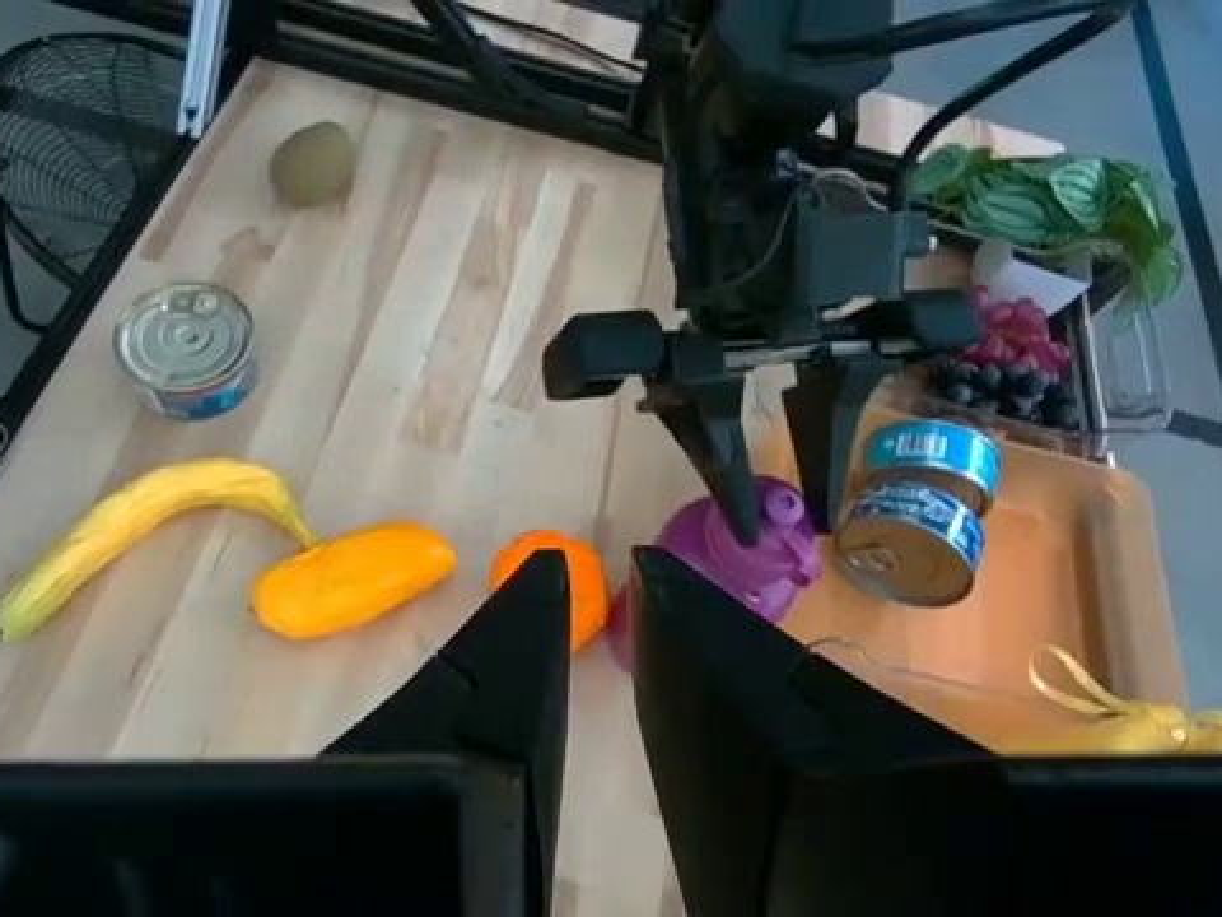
Teleop here, how wide is the brown kiwi so I can set the jaws in millimetres? Digits only.
62
Judging from the image, how far is the orange tray located at (1067, 594) from the leafy plant located at (1067, 205) in millimetres? Digits only.
278
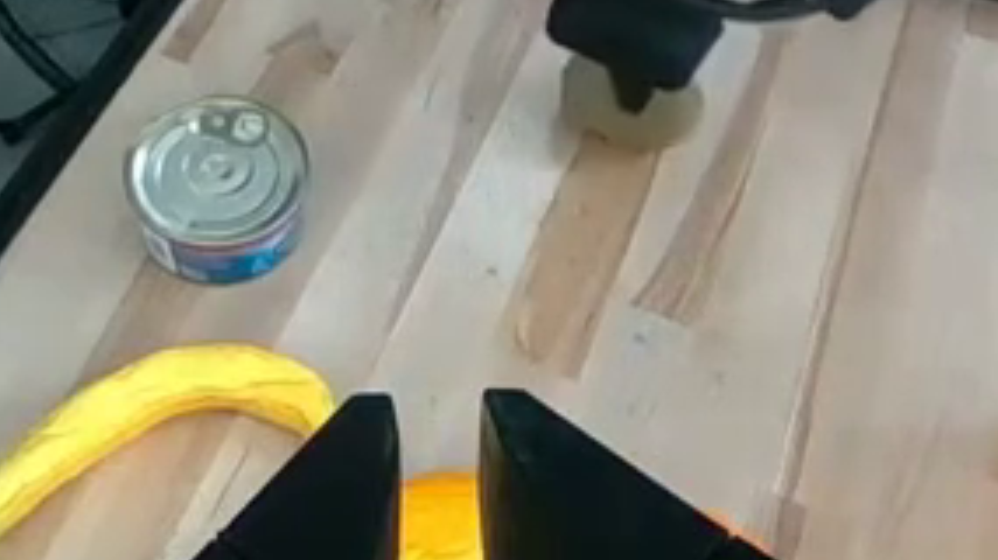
Teleop here, how wide is the can located at (222, 159) so I can set the jaws in millimetres? Digits only.
82
Judging from the image, how far is the yellow banana located at (204, 376) from the can located at (222, 159) in millimetres? Digits only.
107
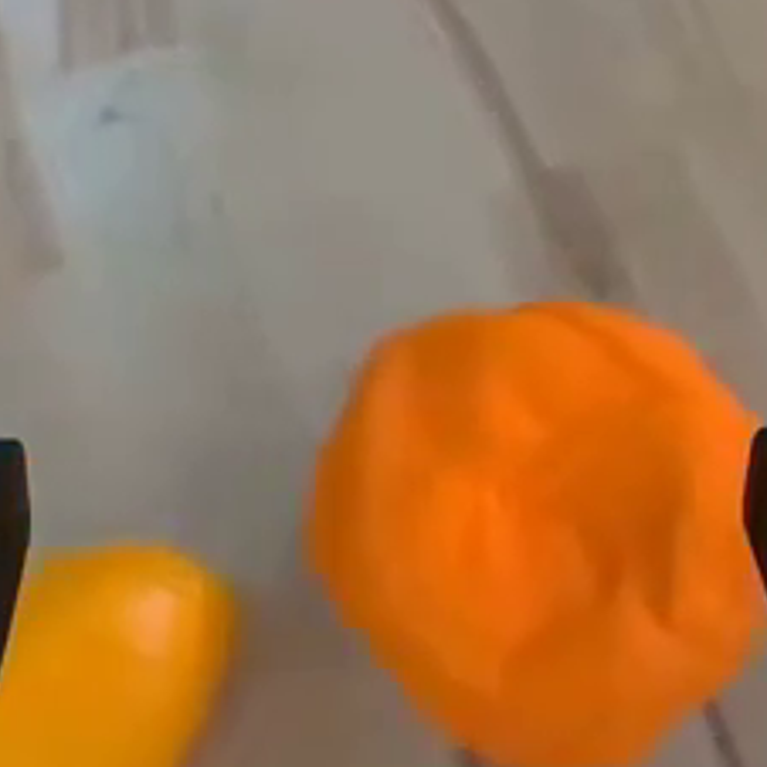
Teleop here, how wide is the orange located at (531, 554) so I can set the jaws in millimetres? Digits only.
63
